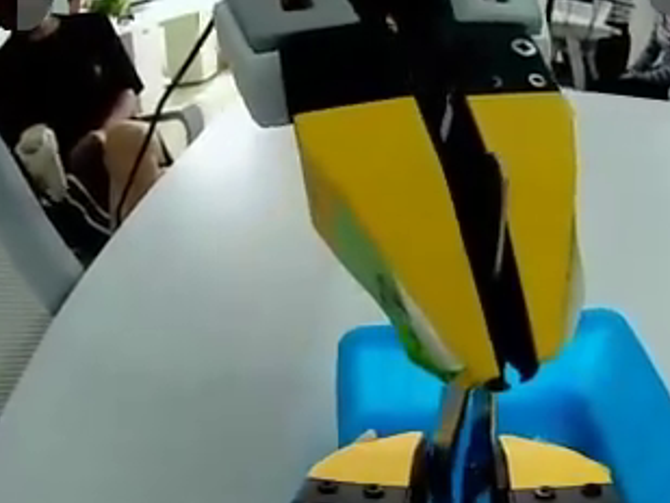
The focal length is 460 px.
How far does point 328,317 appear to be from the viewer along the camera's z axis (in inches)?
10.45

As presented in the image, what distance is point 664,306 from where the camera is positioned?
0.233 meters

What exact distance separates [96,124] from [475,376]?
123.5 centimetres

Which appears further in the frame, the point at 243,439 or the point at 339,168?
the point at 243,439

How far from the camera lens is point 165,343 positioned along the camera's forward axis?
0.256m

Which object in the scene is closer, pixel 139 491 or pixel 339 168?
pixel 339 168

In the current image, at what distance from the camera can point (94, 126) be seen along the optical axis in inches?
41.00

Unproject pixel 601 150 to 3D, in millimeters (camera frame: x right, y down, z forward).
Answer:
(295, -115, 443)

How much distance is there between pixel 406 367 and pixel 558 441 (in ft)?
0.255

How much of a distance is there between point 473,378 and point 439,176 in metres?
0.031

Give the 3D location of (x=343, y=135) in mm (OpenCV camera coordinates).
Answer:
(1, -19, 73)

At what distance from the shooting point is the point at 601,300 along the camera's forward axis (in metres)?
0.248

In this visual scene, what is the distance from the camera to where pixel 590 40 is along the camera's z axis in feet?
5.945

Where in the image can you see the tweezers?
(456,423)

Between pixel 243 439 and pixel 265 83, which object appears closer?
pixel 265 83

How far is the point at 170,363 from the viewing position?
0.244 metres

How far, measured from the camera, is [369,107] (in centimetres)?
7.5

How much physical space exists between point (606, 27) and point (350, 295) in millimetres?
2266
